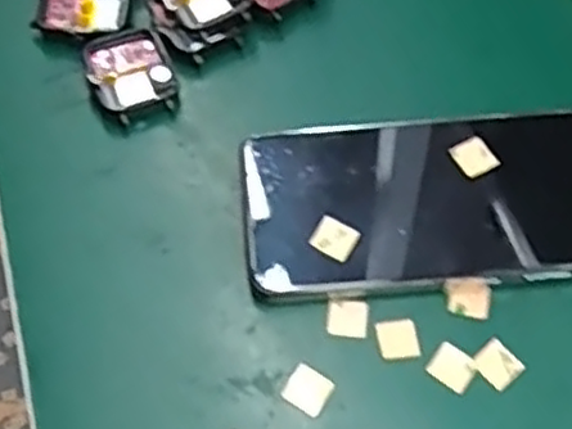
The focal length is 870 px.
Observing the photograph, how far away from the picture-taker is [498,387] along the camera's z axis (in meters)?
0.35

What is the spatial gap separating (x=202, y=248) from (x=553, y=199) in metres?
0.15

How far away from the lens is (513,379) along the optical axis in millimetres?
350

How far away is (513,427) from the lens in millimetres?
343

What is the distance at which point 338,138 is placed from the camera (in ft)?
1.27

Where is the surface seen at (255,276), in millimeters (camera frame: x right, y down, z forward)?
(-13, 26, 361)

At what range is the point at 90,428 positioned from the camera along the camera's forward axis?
0.34 meters

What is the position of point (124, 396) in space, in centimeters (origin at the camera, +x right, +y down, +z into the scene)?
(-6.3, 7.1, 34.2)

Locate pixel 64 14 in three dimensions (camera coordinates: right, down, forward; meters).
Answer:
(-0.106, -0.096, 0.417)

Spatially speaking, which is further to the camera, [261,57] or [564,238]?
[261,57]

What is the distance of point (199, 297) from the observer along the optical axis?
362 millimetres

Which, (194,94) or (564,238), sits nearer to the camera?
(564,238)

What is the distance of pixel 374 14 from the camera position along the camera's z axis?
437 mm

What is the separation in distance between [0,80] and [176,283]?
13.7 centimetres

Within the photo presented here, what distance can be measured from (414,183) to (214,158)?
0.09 m

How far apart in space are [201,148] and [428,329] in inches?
5.14

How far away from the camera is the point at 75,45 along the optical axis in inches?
16.35

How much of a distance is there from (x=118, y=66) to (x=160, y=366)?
0.477 ft

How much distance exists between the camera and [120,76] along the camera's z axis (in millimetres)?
406

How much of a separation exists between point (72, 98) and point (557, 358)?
0.24 metres

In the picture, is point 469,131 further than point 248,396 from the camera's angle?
Yes
